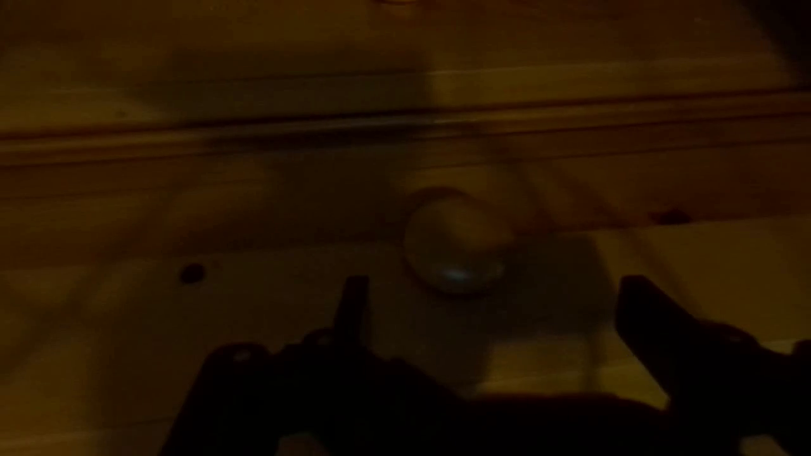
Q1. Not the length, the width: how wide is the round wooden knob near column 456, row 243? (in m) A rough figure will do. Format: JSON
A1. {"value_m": 0.04}

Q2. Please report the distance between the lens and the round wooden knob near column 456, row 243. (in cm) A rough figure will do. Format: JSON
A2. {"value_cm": 19}

